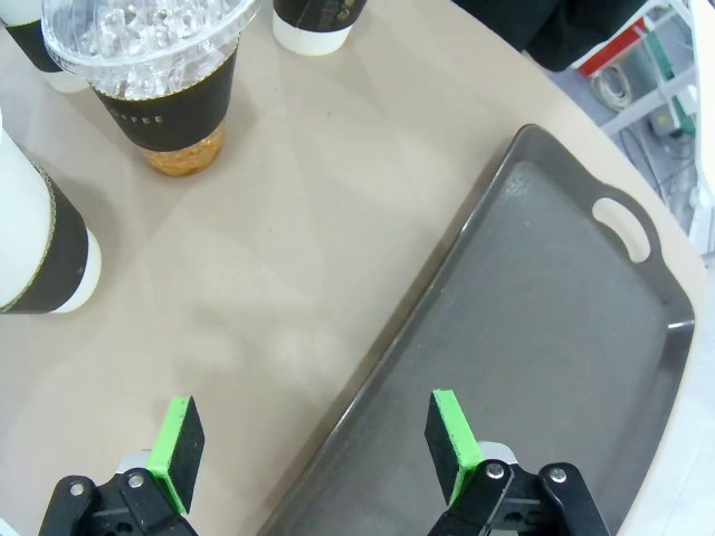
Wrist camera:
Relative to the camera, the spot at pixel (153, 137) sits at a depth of 17.4 cm.
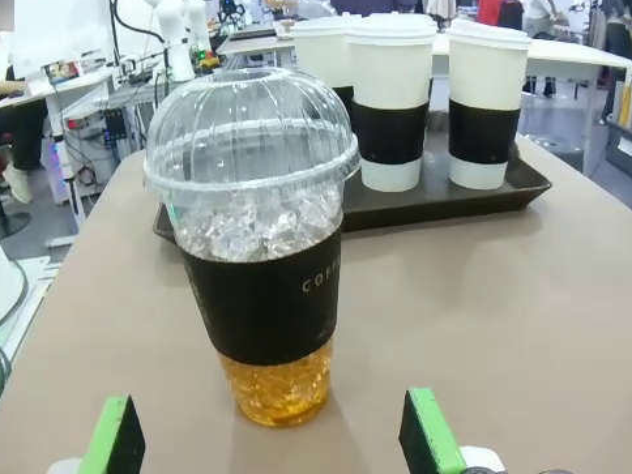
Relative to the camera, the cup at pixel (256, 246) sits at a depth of 18.2 cm.
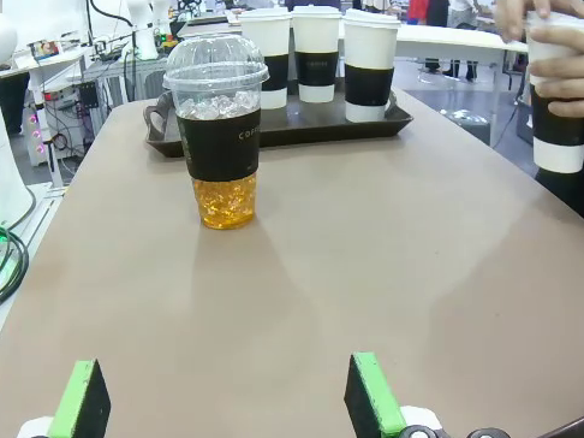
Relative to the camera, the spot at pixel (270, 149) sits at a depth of 58.9 cm.
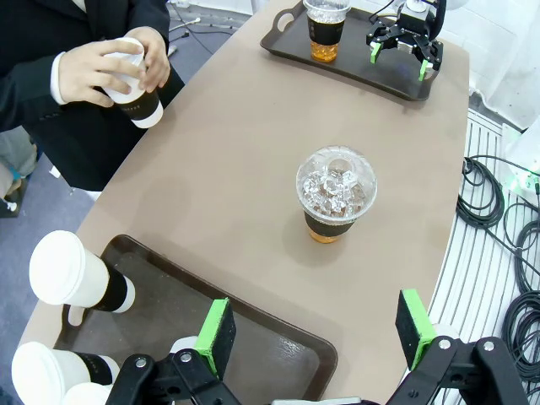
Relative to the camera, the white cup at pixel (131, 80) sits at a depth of 36.4 cm.
